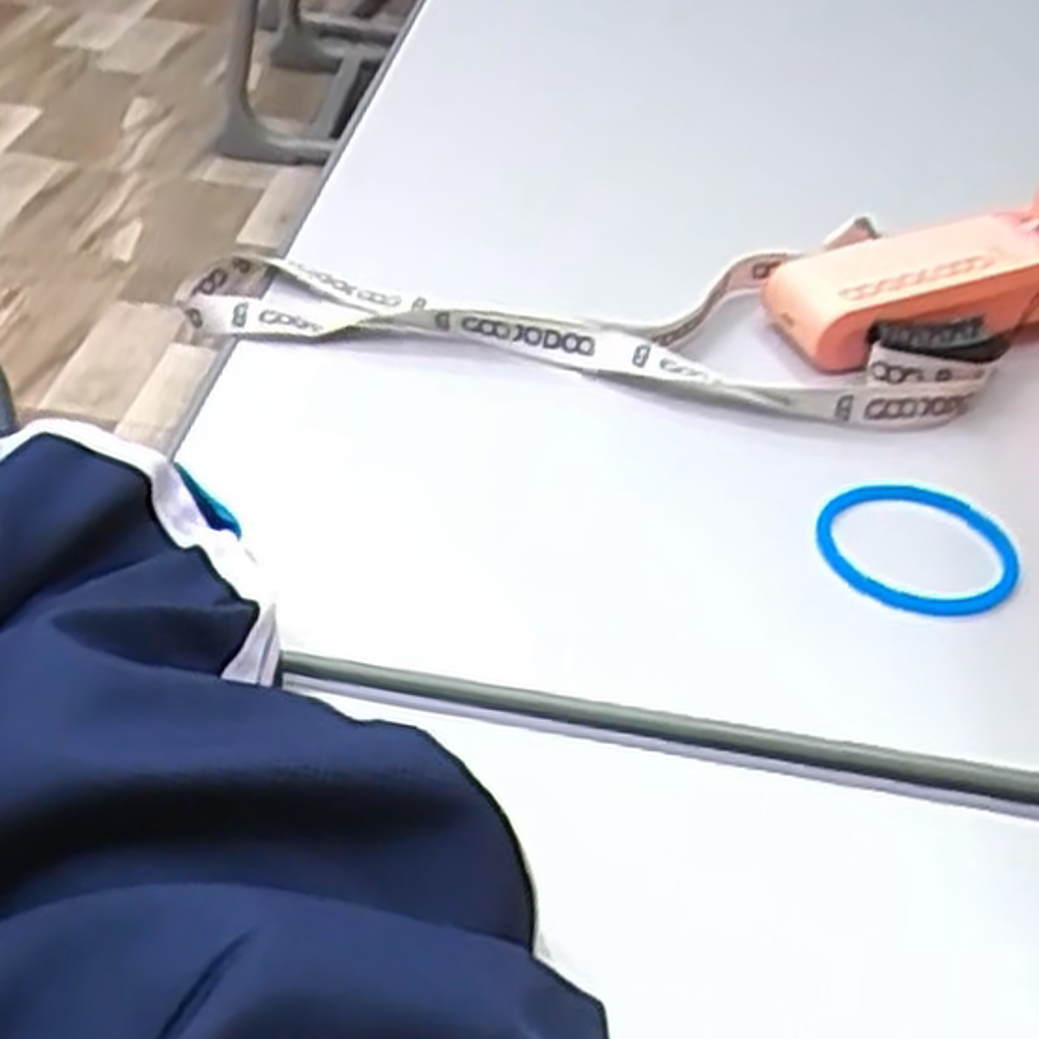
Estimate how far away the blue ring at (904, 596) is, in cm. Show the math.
Endpoints: (814, 524), (1020, 576)
Physical size ~ 6.1 cm
Size in the image = sqrt((1020 - 814)**2 + (576 - 524)**2) = 212 px
Focal length ~ 1350 px
Distance = focal length * physical size / size in the image = 1350 * 6.1 / 212 = 38.8 cm
